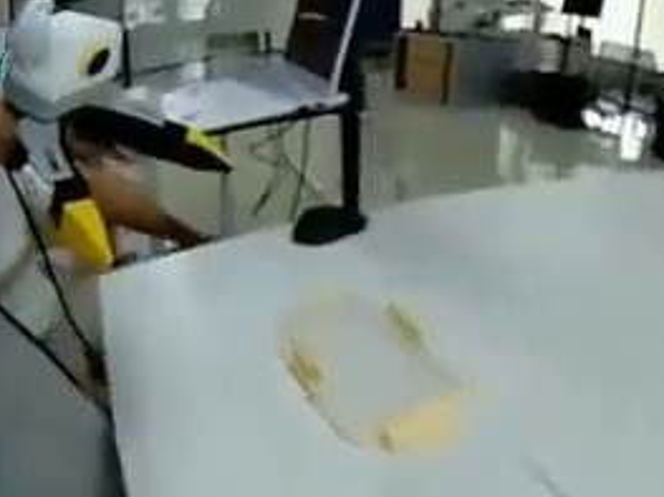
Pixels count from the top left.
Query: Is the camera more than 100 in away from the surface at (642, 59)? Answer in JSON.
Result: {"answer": true}
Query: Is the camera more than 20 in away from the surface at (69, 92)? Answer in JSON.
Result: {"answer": false}
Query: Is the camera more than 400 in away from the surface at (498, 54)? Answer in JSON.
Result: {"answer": false}
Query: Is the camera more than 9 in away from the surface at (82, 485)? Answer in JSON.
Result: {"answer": true}
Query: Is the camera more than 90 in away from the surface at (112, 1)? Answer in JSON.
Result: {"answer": true}
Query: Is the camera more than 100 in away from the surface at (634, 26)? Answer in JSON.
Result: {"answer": true}
